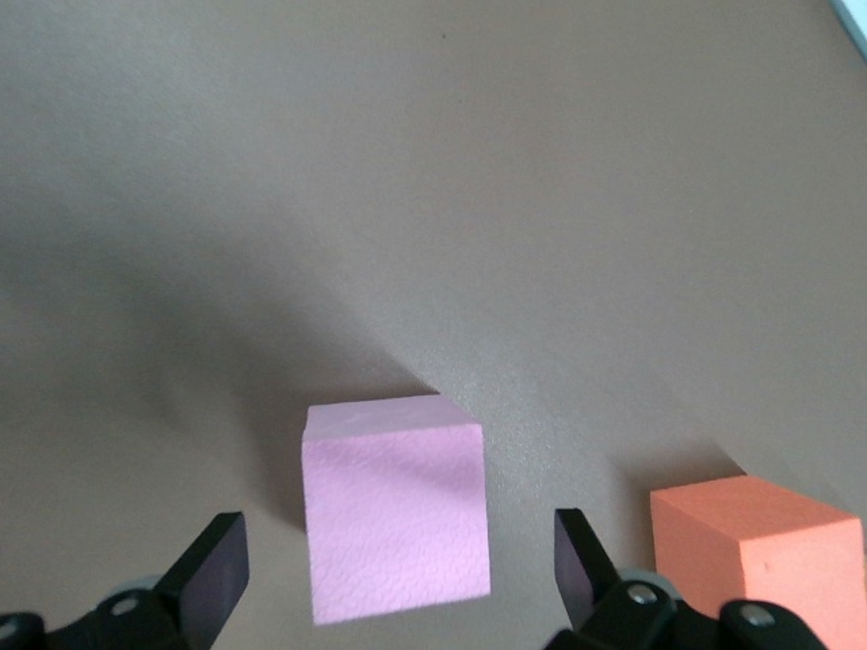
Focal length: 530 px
Suppose the orange block at (733,538) is moved to where the lilac-pink foam cube at (393,466) now sits. Which way does it go in the image, left or right?
Answer:
left
In a horizontally flipped copy of this photo, which side of the lilac-pink foam cube at (393,466) would the orange block at (733,538) be on: right or left?
Answer:
left
